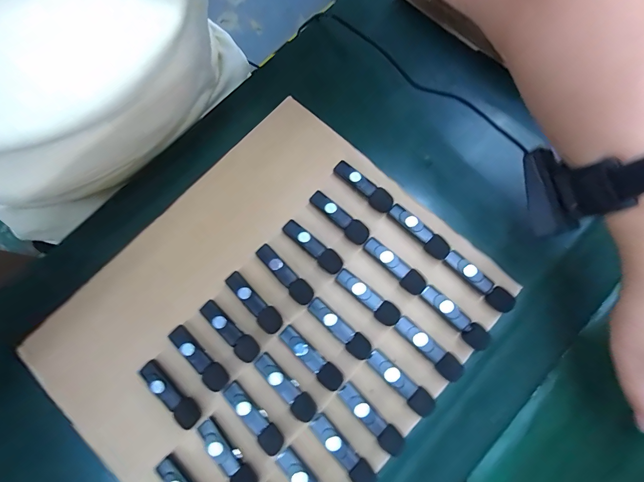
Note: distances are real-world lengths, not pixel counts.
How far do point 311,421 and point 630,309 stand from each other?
0.776ft

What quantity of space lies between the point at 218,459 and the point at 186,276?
0.574 ft

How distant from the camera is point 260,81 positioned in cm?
36.3

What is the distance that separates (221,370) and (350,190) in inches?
7.91

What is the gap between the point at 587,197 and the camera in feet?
0.72

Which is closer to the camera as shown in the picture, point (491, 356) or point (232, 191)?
point (491, 356)

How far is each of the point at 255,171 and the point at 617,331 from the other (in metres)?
0.34

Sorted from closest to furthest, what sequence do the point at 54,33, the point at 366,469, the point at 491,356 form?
the point at 54,33 → the point at 366,469 → the point at 491,356

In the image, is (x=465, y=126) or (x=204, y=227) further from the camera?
(x=204, y=227)

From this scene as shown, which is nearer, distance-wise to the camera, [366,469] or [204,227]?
[366,469]

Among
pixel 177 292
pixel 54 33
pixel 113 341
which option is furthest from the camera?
pixel 177 292

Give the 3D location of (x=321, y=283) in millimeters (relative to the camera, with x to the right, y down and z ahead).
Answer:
(-1, 40, 314)

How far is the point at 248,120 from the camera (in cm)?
36.8

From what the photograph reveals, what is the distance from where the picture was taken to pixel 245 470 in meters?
0.26

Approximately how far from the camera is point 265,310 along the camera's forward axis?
11.42 inches

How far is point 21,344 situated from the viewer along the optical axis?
298 millimetres

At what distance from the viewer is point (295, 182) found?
356 millimetres

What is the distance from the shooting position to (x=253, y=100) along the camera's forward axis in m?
0.37

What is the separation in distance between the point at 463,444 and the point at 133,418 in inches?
11.17

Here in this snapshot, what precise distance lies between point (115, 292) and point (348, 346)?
23.6cm

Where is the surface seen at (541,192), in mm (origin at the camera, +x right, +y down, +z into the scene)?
(173, -39, 260)

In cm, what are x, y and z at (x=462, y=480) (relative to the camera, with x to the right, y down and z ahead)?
(11.7, 19.9, 27.5)

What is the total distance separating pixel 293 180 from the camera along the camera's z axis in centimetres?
35.7
